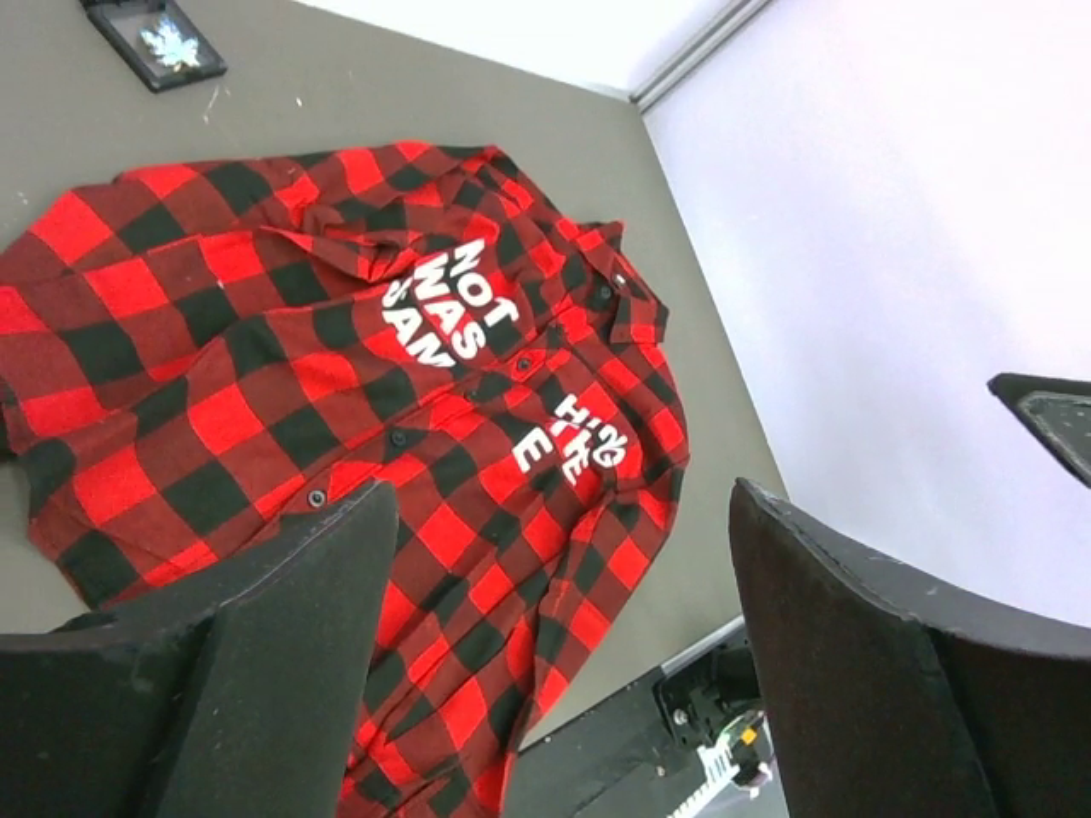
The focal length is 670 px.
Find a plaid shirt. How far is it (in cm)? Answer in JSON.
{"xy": [241, 341], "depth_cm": 45.5}
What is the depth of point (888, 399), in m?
0.81
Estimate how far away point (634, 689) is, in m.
0.61
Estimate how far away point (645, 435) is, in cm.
70.2
